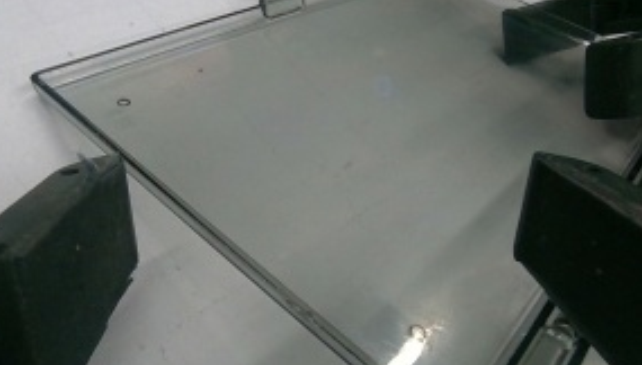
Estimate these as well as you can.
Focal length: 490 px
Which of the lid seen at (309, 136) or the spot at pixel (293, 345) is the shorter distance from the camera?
The spot at pixel (293, 345).
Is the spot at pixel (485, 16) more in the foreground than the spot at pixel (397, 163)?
No.
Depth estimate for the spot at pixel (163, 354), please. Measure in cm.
10.0 centimetres.
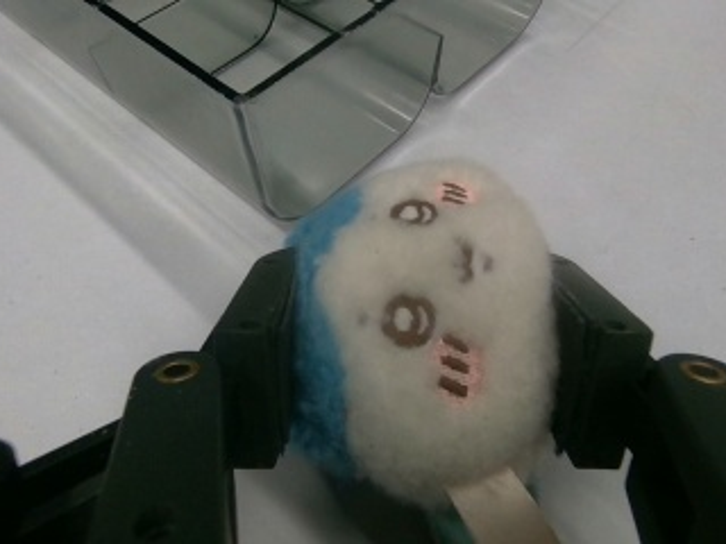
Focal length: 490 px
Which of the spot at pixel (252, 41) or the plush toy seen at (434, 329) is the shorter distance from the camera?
The plush toy seen at (434, 329).
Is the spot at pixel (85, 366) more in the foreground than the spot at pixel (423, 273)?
No.
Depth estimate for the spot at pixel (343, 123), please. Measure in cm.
13.8 centimetres.
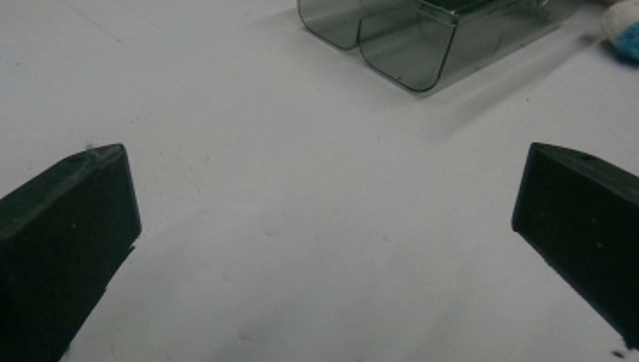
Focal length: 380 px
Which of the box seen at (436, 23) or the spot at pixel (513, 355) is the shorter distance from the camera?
The spot at pixel (513, 355).
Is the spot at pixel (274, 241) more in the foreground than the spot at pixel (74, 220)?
No.
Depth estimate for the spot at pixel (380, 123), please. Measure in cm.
20.5 centimetres.
